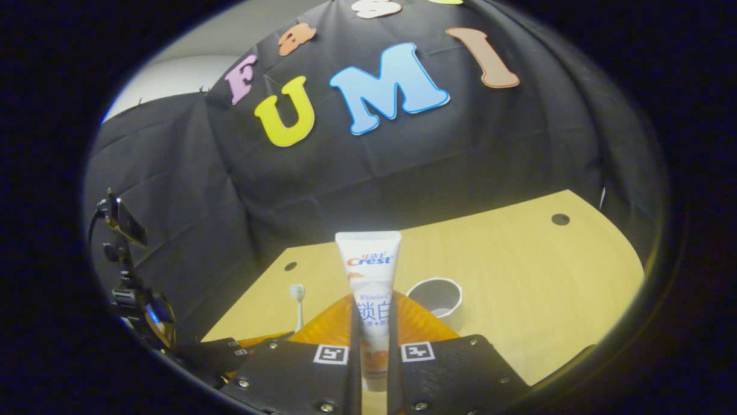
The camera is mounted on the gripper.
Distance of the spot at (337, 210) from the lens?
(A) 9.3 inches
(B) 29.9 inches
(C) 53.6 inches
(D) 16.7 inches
(B) 29.9 inches
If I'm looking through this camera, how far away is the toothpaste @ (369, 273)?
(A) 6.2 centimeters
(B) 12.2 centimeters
(B) 12.2 centimeters
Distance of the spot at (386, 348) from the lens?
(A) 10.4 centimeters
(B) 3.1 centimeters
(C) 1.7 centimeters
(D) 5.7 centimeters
(A) 10.4 centimeters
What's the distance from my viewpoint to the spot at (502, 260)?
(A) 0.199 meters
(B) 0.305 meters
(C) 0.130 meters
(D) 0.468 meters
(B) 0.305 meters
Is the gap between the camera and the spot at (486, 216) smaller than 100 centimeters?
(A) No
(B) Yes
(B) Yes
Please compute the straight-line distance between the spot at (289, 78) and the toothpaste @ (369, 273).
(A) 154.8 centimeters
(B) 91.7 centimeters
(B) 91.7 centimeters
